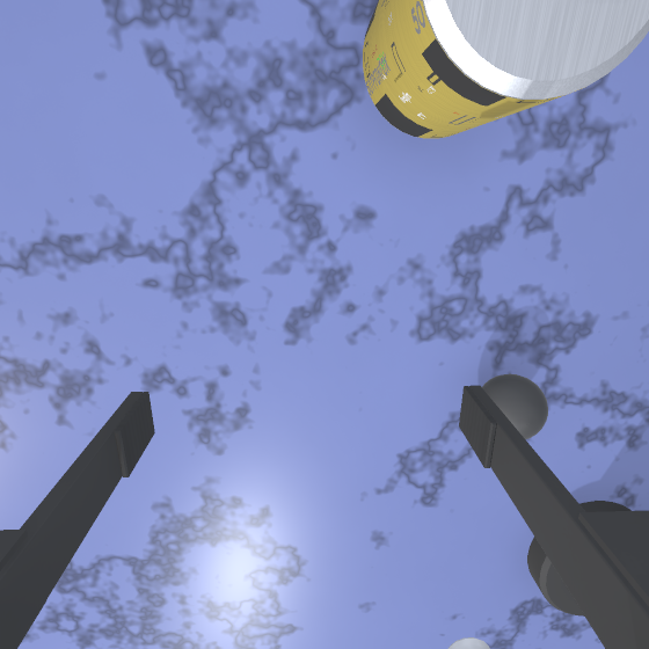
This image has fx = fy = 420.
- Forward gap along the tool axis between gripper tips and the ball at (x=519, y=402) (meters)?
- Approx. 0.097 m
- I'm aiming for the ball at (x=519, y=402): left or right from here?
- Right
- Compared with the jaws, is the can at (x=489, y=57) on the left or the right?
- Right
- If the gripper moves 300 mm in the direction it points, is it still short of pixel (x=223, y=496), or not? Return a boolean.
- False
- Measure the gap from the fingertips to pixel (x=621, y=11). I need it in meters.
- Approx. 0.140 m
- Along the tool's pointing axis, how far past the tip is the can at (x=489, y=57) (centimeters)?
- Approx. 2.5 cm
